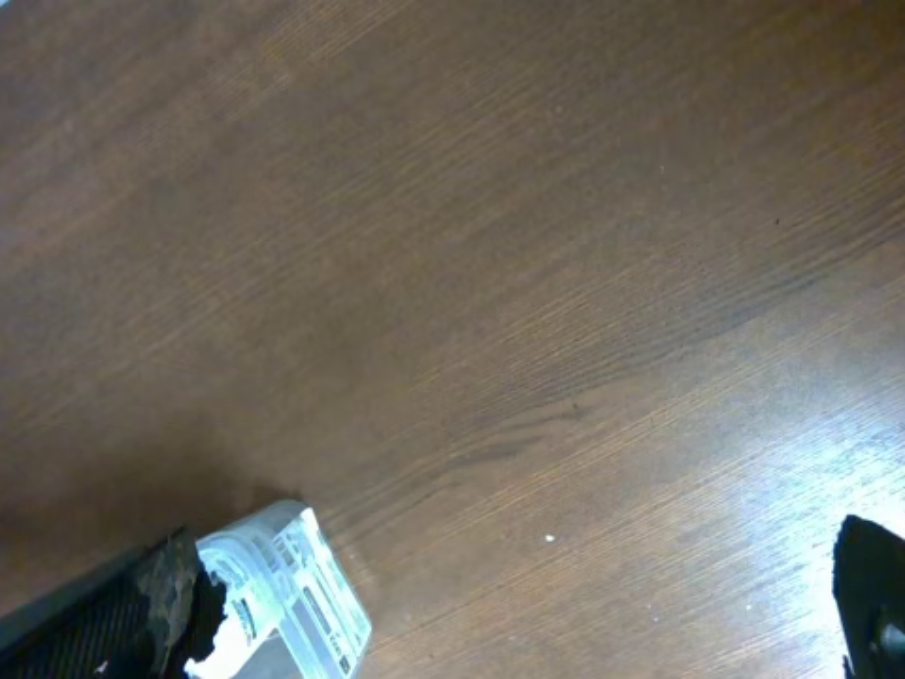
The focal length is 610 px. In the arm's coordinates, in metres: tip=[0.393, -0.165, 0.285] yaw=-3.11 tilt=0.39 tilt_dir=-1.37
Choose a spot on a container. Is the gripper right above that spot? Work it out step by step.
Container: at (293, 632)
Where the gripper would land: (528, 370)
Offset right in the picture ≈ -0.118 m
Offset up in the picture ≈ -0.127 m
Picture right, in the arm's axes = (cos(yaw), sin(yaw)) = (cos(-3.11), sin(-3.11)) = (-1.000, -0.032)
Picture up, in the arm's axes = (-sin(yaw), cos(yaw)) = (0.032, -1.000)
Move = offset right * picture right + offset up * picture up = -0.118 * (-1.000, -0.032) + (-0.127) * (0.032, -1.000) = (0.114, 0.131) m
Goal = tip + move = (0.393, -0.165) + (0.114, 0.131) = (0.507, -0.034) m
Length of the move = sqrt(0.114^2 + 0.131^2) = 0.174 m
Lined up (within 0.02 m)? 0.174 >= 0.02, so no
